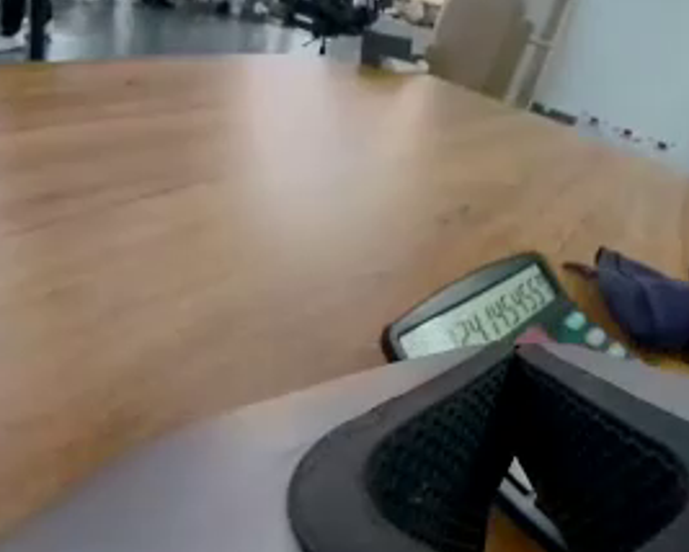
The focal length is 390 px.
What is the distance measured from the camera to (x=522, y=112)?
741 mm

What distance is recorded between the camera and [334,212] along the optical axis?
32.1cm

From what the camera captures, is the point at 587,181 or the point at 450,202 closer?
the point at 450,202

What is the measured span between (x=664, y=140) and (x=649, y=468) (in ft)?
8.853

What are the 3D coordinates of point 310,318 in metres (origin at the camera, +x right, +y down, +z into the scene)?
(-0.018, 0.023, 0.231)

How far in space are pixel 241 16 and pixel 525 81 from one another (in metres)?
3.464

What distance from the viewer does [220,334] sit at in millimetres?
217

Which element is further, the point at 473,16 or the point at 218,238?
the point at 473,16

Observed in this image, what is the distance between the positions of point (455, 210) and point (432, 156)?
0.131m

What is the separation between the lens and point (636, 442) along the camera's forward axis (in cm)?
6.5

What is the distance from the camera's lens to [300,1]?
1857 mm

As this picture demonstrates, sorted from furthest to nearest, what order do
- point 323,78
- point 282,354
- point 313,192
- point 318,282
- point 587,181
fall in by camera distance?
1. point 323,78
2. point 587,181
3. point 313,192
4. point 318,282
5. point 282,354

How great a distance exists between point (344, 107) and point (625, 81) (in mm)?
2313

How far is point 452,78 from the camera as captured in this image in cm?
234.5

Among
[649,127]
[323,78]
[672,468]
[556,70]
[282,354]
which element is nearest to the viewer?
[672,468]

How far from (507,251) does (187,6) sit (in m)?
4.916

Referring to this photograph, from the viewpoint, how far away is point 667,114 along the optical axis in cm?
170.7

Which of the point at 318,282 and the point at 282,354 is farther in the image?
the point at 318,282

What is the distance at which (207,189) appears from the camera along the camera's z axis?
324 millimetres

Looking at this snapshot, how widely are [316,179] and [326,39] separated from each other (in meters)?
2.176

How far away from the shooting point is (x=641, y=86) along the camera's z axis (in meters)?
1.738

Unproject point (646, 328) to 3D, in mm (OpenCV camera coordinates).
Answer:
(179, 45, 200)

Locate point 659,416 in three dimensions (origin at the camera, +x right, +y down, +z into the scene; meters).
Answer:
(0.059, 0.034, 0.064)
